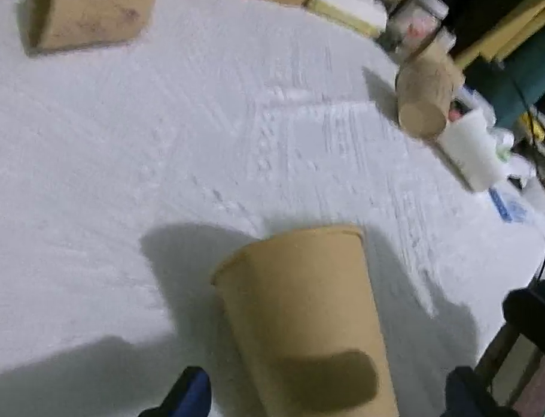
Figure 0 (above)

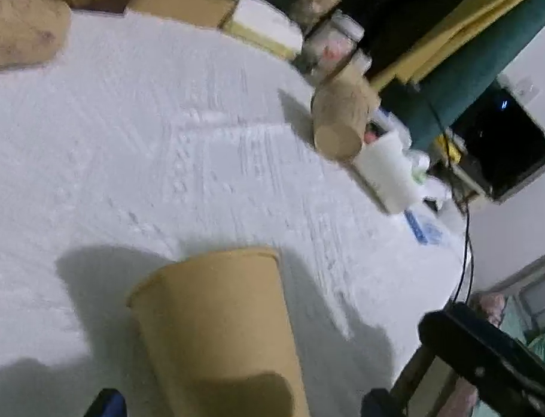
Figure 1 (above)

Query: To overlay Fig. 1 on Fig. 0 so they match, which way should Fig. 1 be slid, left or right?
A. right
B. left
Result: A
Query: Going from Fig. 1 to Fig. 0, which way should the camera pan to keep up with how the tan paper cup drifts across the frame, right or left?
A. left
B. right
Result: B
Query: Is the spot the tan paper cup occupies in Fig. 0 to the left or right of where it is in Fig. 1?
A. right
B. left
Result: A
